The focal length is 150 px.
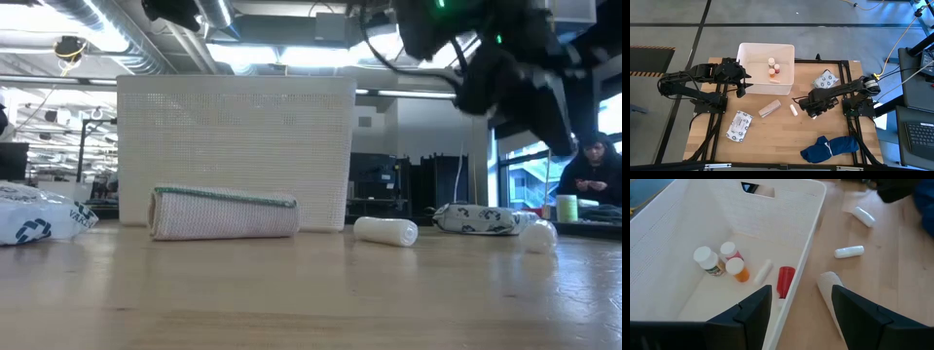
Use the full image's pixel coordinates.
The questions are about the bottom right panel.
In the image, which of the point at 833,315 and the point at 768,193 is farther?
the point at 768,193

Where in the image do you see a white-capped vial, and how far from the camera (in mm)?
(708,261), 376 mm

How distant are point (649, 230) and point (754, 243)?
26.3 cm

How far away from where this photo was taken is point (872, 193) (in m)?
0.57

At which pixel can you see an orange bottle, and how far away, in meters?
(737, 269), 0.378 meters

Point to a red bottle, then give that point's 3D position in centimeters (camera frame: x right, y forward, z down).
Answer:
(786, 281), at (0.7, 39.4, 4.0)

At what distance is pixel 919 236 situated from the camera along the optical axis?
18.46 inches

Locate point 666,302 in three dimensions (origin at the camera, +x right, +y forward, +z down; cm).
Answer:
(-27.3, 35.7, 8.6)

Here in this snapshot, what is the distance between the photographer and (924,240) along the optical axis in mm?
459

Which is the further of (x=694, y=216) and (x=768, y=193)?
(x=768, y=193)

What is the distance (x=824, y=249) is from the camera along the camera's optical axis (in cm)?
46.7

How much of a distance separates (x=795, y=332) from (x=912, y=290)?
1.052 feet

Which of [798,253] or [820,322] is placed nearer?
[820,322]

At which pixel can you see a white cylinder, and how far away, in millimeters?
[762,271], 435 millimeters

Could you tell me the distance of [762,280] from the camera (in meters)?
0.43

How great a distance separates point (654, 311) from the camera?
0.33 meters

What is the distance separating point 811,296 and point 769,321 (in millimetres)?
122

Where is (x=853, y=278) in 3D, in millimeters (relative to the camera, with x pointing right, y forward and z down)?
(192, 419, 33)

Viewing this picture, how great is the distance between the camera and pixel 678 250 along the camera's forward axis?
34.6 cm

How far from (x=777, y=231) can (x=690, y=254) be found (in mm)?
235

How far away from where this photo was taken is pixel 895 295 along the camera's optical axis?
1.275 ft
